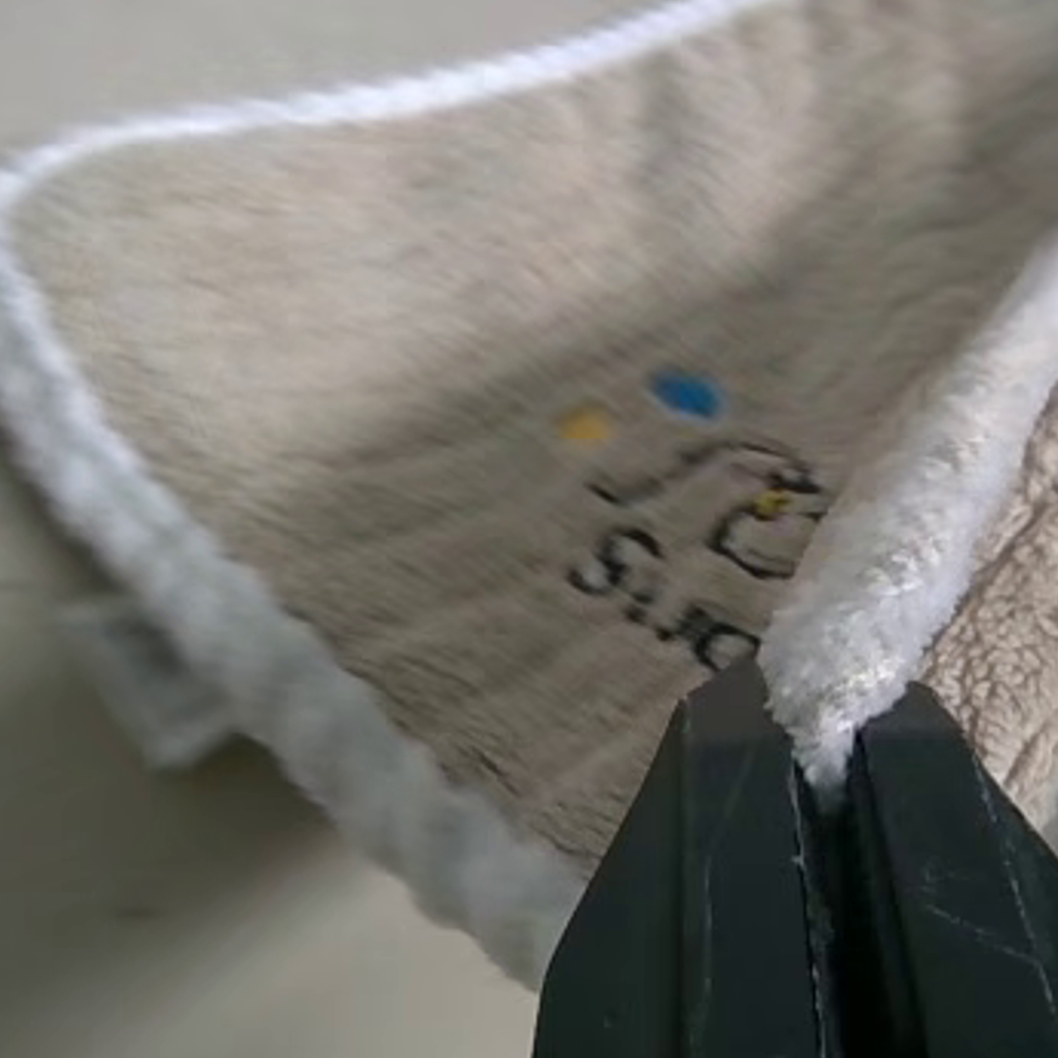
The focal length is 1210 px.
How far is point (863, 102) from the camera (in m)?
0.262
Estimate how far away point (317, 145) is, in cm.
19.0
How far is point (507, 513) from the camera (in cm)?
16.9
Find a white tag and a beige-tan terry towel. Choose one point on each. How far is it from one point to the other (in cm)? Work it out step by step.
White tag: pixel (161, 700), depth ~ 14.2 cm
Beige-tan terry towel: pixel (826, 317), depth ~ 22.7 cm
Gap across the image ~ 11.0 cm
Depth gap = 22.7 - 14.2 = 8.5 cm
Distance = sqrt(gap across the image**2 + depth gap**2) = sqrt(11.0**2 + 8.5**2) = 13.9 cm
